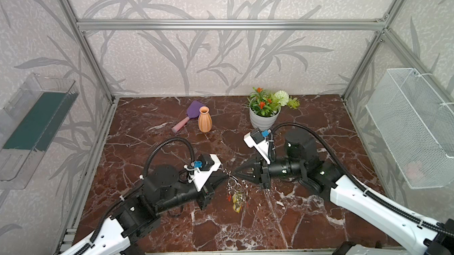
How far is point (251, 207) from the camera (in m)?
0.884
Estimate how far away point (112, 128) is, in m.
1.115
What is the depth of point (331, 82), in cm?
121.5
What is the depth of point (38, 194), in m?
0.792
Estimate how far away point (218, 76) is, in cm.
118.8
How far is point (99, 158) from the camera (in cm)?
102.3
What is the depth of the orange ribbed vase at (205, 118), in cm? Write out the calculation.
Opposite edges: (205, 104), (205, 133)
Real span ≈ 12.7 cm
Apparent span = 133 − 104 = 29 px
Focal length ≈ 250 px
Depth = focal length × real span / apparent span = 250 × 12.7 / 29 = 109.5 cm
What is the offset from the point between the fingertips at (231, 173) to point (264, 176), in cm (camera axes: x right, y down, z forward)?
7.9, -0.6, -5.9
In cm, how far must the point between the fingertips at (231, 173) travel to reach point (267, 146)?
12.7
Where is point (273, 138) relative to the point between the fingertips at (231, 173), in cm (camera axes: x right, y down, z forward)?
10.5, -10.1, -4.1
